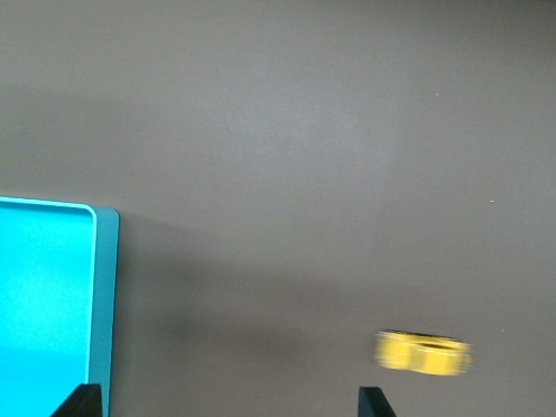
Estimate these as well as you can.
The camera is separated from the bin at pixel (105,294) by 51.1 cm.
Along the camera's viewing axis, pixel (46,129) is 54.1 cm out.
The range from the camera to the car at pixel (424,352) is 56.8 cm.
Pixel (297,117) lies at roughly 55.3 cm from the camera.
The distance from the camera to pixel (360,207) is 56.1 cm.
